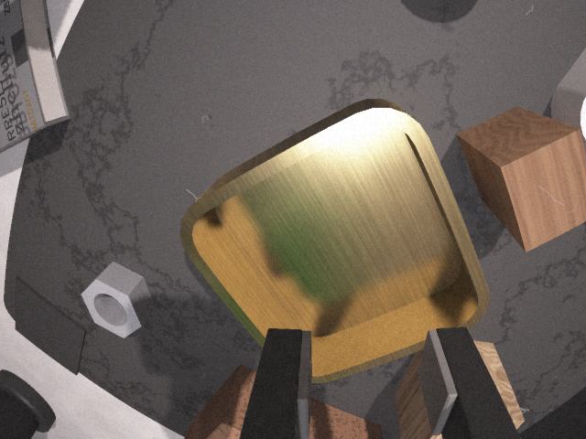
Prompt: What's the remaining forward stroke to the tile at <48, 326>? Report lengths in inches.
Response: 3.8 in

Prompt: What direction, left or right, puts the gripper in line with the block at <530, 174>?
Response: Right

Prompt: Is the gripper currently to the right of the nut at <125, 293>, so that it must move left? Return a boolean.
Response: True

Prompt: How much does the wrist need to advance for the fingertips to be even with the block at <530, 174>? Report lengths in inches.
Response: 1.3 in

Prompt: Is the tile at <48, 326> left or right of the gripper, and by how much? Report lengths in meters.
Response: Left: 0.239 m

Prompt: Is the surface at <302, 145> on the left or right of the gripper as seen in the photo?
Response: Left

